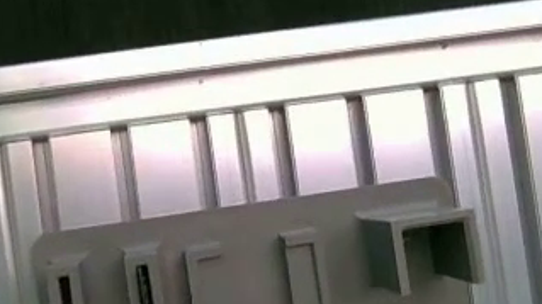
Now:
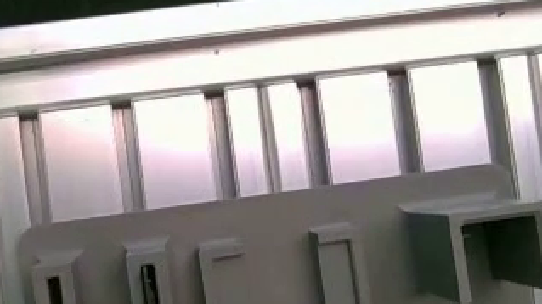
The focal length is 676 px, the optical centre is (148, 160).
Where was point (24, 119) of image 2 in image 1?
[36, 142]
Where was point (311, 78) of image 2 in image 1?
[281, 105]
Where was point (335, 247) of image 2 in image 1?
[300, 249]
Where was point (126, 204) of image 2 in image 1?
[124, 213]
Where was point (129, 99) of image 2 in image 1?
[126, 124]
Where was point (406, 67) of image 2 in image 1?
[362, 94]
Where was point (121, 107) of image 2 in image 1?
[118, 131]
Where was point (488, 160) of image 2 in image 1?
[432, 173]
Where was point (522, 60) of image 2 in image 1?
[461, 87]
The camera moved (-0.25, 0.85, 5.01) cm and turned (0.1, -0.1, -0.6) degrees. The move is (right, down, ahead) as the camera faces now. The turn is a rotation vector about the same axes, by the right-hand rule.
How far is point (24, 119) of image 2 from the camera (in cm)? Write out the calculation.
Same point in image 1: (36, 142)
Lens distortion: small
Without the rotation = (36, 142) rotated by (-0.1, 0.1, 0.6) degrees = (37, 142)
Shift in y = 142 - 119 = 23 px
Pixels from centre = 142 - 160 = -18 px
Depth = (focal length * move down - pixels from centre * move ahead) / shift = (676 * 0.85 - (-18) * 5.01) / 23 = (574.6 - (-90.18)) / 23 = 664.78 / 23 = 28.9 cm
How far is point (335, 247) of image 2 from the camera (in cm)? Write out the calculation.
Same point in image 1: (300, 249)
Lens distortion: small
Without the rotation = (300, 249) rotated by (-0.1, 0.1, 0.6) degrees = (300, 252)
Shift in x = 300 - 335 = -35 px
Pixels from centre = 300 - 148 = 152 px
Depth = (focal length * move right - pixels from centre * move ahead) / shift = (676 * (-0.25) - 152 * 5.01) / (-35) = (-169 - 761.52) / (-35) = -930.52 / (-35) = 26.6 cm
